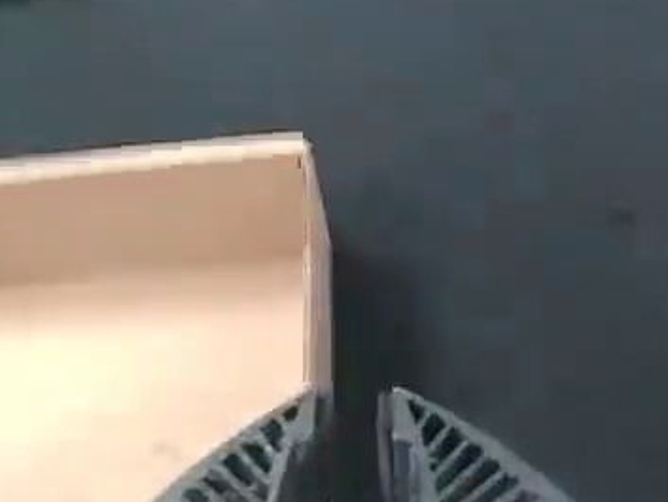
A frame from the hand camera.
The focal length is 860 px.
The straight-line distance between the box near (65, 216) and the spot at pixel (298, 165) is 0.079 metres.
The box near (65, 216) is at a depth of 0.282 metres.
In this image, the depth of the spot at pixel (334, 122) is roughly 0.333 metres.
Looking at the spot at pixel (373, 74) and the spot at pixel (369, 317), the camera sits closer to the spot at pixel (369, 317).
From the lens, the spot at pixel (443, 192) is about 0.302 metres away.
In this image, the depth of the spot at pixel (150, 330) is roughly 0.290 metres.
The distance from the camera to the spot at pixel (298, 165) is 0.260 metres.
